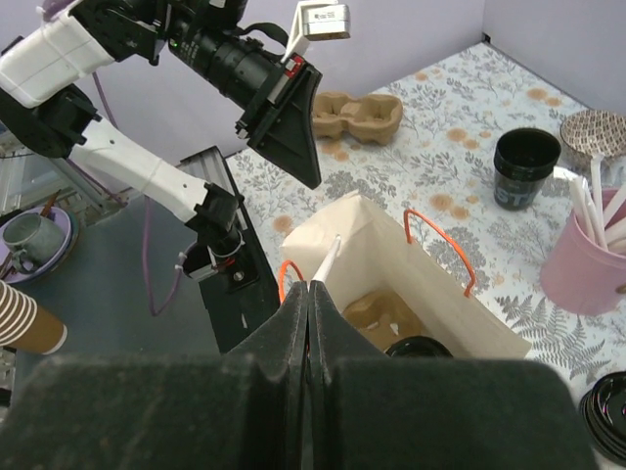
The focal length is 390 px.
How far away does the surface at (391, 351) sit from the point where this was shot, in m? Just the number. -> 0.47
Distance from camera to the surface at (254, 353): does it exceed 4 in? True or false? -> False
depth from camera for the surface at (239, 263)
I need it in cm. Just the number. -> 72
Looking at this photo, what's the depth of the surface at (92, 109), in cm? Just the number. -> 53
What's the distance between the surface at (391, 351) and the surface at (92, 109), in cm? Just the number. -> 52
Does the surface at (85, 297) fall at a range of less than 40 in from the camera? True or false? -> True
